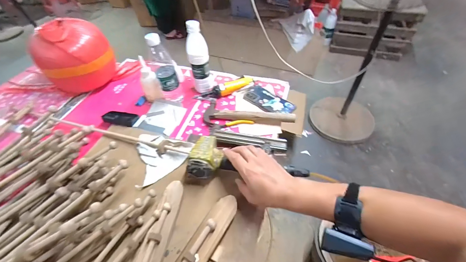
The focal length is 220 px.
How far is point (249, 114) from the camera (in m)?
0.658
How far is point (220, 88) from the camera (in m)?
0.716
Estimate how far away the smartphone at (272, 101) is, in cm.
70.0
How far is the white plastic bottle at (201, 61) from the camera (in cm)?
68.4
